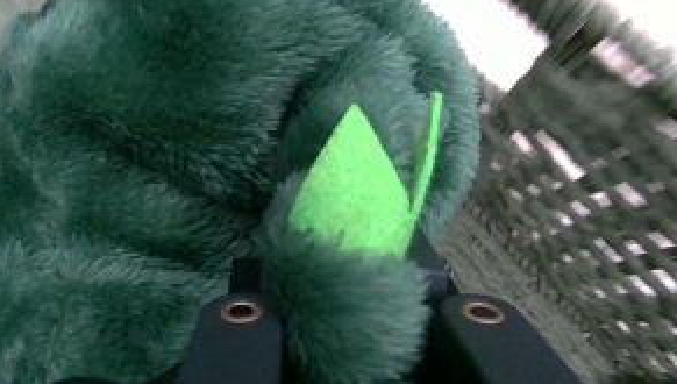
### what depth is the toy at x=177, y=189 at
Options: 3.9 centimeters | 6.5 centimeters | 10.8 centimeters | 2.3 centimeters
10.8 centimeters

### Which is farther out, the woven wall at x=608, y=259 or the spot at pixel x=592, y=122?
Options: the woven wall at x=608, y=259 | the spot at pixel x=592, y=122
the woven wall at x=608, y=259

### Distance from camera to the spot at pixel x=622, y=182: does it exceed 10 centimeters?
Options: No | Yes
Yes

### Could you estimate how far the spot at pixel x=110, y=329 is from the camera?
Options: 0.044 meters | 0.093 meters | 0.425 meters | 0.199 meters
0.093 meters

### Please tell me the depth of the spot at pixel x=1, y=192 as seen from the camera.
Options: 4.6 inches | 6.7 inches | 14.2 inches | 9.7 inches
4.6 inches

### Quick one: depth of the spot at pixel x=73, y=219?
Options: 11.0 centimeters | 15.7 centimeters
11.0 centimeters

